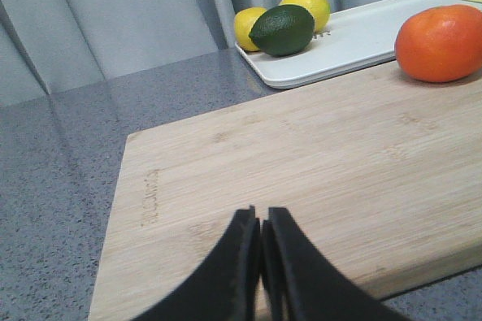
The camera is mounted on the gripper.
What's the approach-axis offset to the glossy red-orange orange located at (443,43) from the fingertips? 8.1 inches from the fingertips.
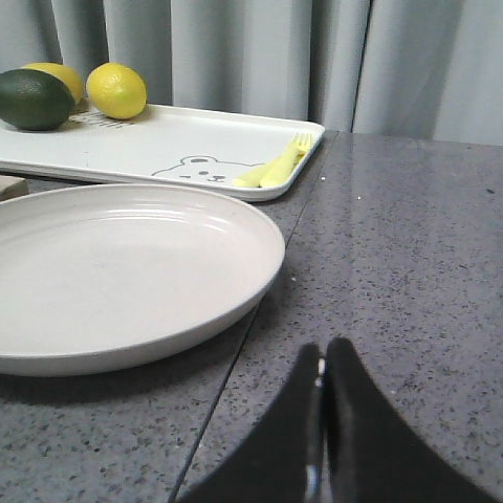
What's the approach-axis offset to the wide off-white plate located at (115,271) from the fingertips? 7.3 inches from the fingertips.
